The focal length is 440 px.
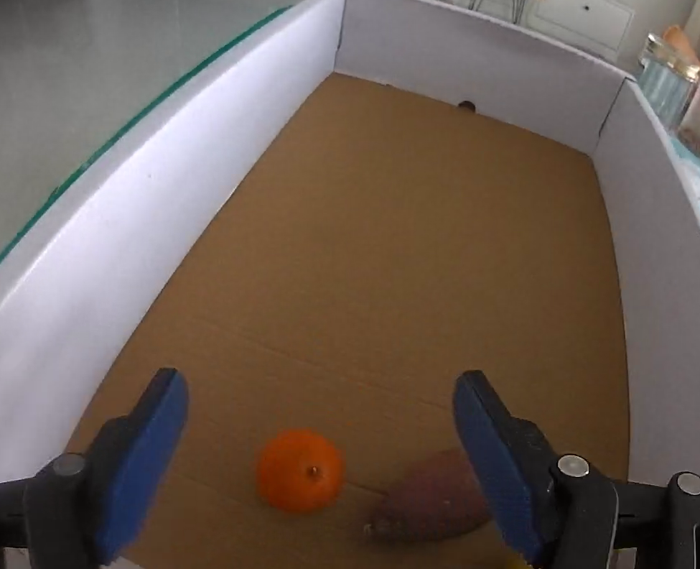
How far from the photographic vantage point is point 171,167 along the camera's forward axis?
0.638 feet

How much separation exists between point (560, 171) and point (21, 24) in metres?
2.832

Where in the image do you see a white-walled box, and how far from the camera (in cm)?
(675,243), 22.2 cm

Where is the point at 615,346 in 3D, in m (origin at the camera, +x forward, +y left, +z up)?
(0.257, -0.178, -0.043)

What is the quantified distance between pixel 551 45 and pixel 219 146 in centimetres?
31.2

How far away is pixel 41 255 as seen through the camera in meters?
0.126

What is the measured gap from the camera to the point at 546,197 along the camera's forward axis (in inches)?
13.34

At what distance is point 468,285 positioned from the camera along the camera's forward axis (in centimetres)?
26.9

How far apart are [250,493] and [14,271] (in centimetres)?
13.2

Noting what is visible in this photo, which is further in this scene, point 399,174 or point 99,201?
point 399,174

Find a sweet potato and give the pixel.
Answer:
[431, 507]

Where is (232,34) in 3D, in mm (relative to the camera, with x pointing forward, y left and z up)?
(1681, 502, 1099)

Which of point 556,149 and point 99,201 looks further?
point 556,149

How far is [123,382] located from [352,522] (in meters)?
0.128

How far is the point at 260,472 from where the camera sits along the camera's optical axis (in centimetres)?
16.8

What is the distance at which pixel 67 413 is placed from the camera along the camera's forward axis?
166mm

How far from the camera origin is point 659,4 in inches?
73.72

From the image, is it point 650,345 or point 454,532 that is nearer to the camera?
point 454,532

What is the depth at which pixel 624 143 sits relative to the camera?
1.046 ft
